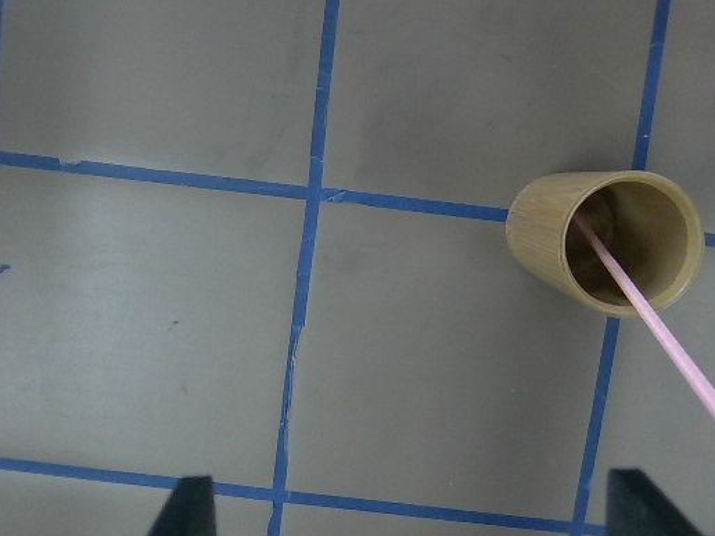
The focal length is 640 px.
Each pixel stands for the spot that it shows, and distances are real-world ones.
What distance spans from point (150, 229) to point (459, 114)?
0.25 m

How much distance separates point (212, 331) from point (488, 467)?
241 mm

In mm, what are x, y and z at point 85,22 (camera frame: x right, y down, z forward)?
(-199, -180, 468)

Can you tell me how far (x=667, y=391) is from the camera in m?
0.50

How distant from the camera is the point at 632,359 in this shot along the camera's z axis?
0.50 m

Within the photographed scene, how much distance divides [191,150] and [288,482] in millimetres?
270

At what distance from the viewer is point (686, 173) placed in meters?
0.48

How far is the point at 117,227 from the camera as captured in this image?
1.602 ft

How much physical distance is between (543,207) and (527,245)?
34mm

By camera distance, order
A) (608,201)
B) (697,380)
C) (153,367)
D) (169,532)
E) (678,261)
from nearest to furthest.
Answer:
(169,532)
(697,380)
(678,261)
(608,201)
(153,367)

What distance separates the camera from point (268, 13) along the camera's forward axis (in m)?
0.47

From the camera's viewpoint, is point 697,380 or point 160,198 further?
point 160,198

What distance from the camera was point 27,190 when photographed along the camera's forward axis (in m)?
0.48

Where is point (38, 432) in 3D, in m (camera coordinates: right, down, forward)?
(-0.252, 0.130, 0.511)

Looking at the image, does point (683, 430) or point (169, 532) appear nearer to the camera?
point (169, 532)

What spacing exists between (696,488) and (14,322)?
551 millimetres

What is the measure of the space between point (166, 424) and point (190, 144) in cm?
21.8

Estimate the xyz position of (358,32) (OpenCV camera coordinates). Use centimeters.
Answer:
(0.0, -17.2, 46.8)

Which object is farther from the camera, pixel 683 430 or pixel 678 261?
pixel 683 430

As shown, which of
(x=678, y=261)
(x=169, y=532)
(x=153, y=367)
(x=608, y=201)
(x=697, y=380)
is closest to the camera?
(x=169, y=532)

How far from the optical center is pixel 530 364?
1.644 feet

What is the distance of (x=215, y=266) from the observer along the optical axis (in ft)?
1.61

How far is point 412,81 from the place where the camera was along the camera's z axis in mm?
472
